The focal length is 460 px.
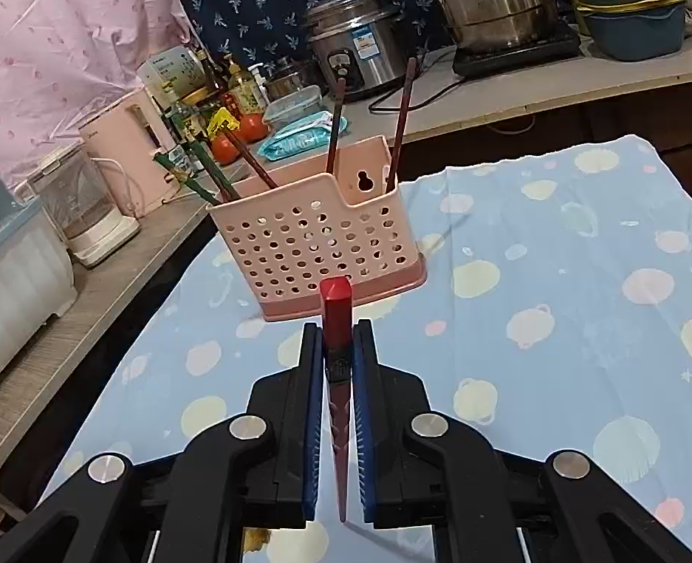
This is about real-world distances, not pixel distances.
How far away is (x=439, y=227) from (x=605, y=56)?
58.2cm

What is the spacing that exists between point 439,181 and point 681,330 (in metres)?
0.407

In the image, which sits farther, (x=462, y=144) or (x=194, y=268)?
(x=462, y=144)

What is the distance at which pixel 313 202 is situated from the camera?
421 millimetres

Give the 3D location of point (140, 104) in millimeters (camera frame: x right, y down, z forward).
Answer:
(-423, -353, 820)

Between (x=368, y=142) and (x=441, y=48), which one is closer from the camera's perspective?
(x=368, y=142)

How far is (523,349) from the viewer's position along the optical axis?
344mm

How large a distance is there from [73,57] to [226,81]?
49.2 centimetres

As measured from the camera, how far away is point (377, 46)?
96.8 centimetres

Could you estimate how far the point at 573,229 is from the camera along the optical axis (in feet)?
1.411

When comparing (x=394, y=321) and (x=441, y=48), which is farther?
(x=441, y=48)

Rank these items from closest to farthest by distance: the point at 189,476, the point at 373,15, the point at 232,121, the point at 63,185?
1. the point at 189,476
2. the point at 63,185
3. the point at 373,15
4. the point at 232,121

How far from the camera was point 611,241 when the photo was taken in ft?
1.279

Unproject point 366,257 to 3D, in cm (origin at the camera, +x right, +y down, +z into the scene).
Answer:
(2.0, -2.3, 45.1)

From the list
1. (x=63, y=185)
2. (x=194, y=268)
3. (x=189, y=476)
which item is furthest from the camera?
(x=63, y=185)

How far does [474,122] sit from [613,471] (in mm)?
615

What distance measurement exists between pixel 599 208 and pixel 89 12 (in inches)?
51.48

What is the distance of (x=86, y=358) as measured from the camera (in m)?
0.578

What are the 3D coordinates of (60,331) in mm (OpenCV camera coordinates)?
(-434, 89, 602)

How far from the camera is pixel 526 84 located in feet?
2.441

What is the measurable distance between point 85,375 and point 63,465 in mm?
177

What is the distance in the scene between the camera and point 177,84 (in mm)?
1254

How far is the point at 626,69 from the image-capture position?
0.640 metres
